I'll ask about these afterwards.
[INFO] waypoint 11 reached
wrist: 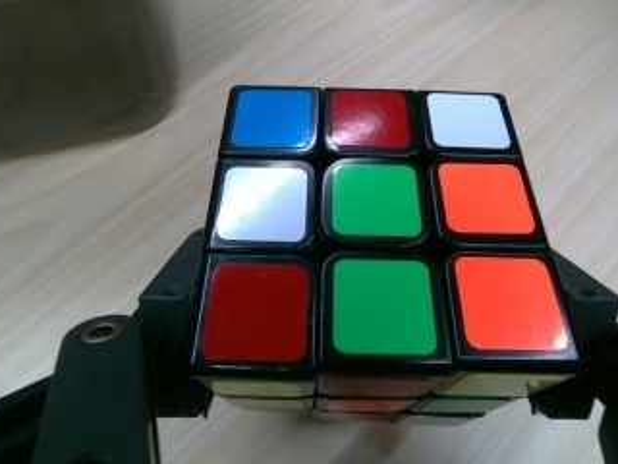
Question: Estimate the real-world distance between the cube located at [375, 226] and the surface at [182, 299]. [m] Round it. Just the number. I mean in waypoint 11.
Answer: 0.03

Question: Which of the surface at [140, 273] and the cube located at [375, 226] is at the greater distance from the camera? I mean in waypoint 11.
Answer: surface at [140, 273]

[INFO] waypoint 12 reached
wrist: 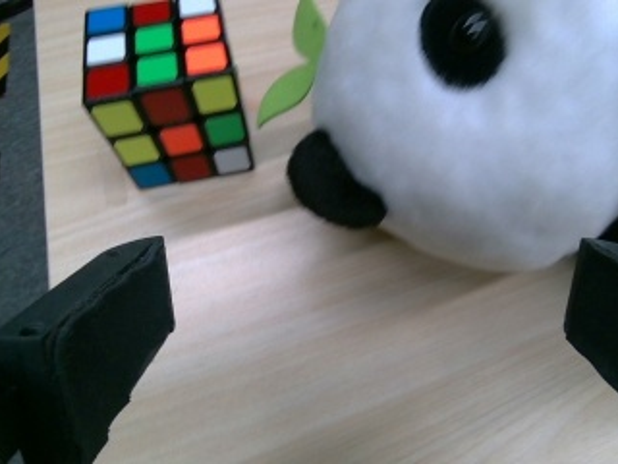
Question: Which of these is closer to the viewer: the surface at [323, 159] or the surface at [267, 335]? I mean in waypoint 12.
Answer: surface at [323, 159]

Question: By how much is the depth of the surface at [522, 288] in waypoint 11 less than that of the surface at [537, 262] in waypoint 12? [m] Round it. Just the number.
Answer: 0.06

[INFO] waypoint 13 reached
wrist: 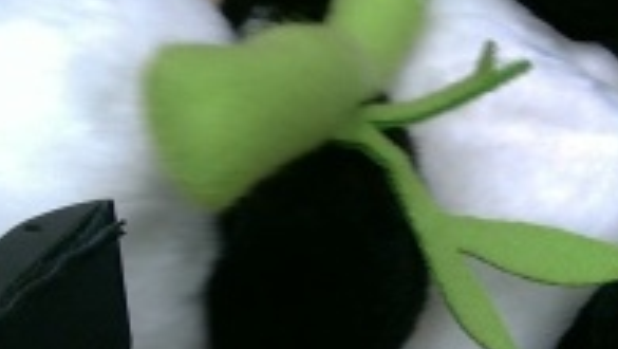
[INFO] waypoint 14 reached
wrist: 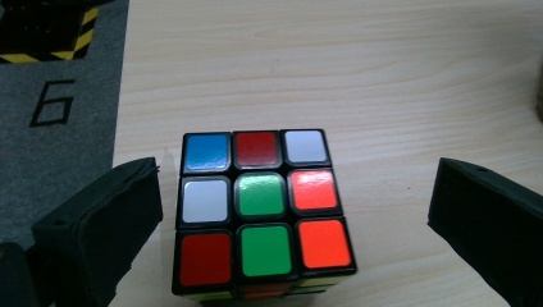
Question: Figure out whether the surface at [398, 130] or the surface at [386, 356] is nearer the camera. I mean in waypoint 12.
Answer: surface at [398, 130]

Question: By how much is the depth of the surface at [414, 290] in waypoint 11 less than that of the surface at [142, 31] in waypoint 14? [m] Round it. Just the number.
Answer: 0.16

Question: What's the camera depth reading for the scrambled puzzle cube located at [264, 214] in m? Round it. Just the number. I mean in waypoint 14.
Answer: 0.09

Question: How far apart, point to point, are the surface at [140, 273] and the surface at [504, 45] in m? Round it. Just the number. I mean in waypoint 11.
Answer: 0.21

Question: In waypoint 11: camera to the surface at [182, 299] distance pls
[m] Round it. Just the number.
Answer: 0.07

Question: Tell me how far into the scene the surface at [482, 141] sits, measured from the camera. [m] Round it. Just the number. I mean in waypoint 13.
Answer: 0.13

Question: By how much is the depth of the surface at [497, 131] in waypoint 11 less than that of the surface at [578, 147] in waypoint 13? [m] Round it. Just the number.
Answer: 0.05

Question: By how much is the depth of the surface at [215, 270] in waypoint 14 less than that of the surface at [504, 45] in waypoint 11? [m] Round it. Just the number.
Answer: 0.13

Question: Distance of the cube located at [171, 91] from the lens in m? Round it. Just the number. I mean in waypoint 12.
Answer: 0.16

